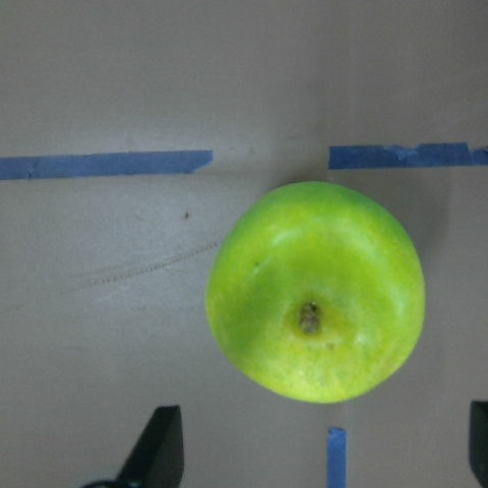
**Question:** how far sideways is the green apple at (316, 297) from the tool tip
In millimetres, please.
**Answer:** 2 millimeters to the left

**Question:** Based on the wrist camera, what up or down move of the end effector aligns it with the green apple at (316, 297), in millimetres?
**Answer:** 40 millimeters up

